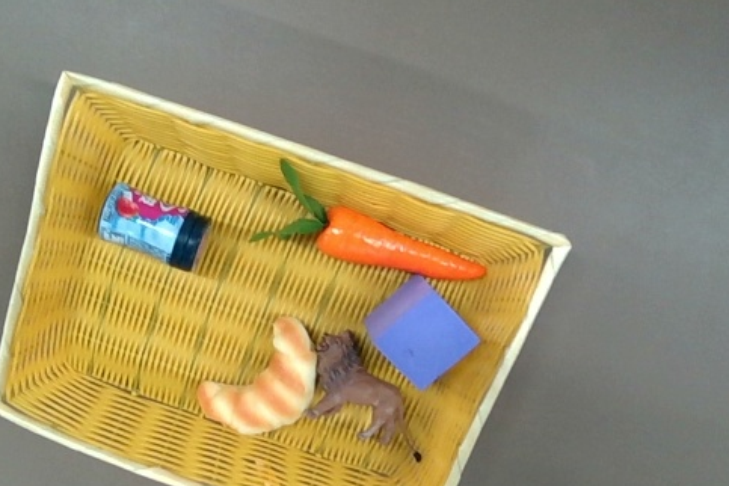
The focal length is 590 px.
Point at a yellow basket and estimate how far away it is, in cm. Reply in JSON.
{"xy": [115, 334], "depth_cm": 52.0}
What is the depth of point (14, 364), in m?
0.479
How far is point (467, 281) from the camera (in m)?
0.485
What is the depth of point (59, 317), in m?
0.508
